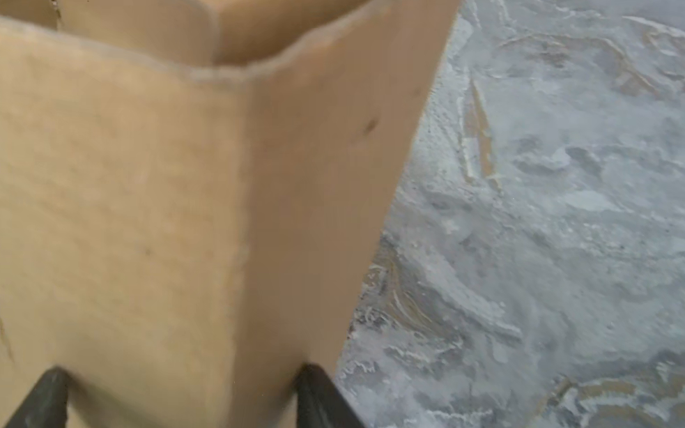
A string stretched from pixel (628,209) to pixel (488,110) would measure 0.064 m.
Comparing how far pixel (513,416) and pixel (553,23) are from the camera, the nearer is pixel (513,416).
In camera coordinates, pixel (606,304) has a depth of 0.236 m.
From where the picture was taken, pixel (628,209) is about 0.246 m away.
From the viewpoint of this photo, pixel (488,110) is 0.261 m away.
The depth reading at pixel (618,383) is 0.228 m.
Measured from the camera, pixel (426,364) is 0.228 m away.
